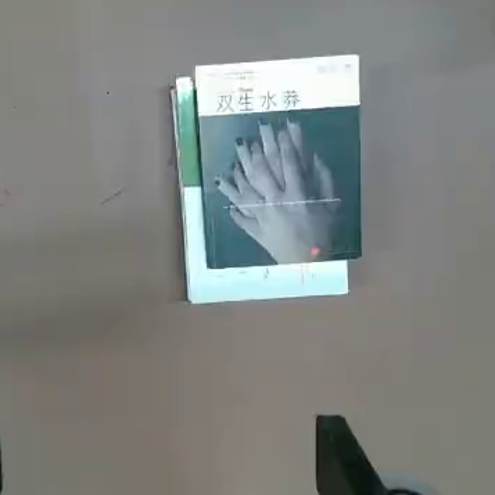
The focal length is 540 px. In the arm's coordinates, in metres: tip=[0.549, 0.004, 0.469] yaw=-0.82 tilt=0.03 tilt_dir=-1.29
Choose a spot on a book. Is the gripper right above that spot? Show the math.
Book: pixel (278, 118)
Going straight down, the gripper lands at: (175, 226)
Offset right in the picture ≈ 0.106 m
Offset up in the picture ≈ 0.117 m
Picture right, in the arm's axes = (cos(yaw), sin(yaw)) = (cos(-0.82), sin(-0.82)) = (0.682, -0.731)
Picture up, in the arm's axes = (-sin(yaw), cos(yaw)) = (0.731, 0.682)
Move = offset right × picture right + offset up × picture up = 0.106 × (0.682, -0.731) + 0.117 × (0.731, 0.682) = (0.158, 0.002) m
New position = tip + move = (0.549, 0.004) + (0.158, 0.002) = (0.707, 0.006) m
Distance to move = √(0.158² + 0.002²) = 0.158 m
Lined up (within 0.02 m)? 0.158 ≥ 0.02, so no
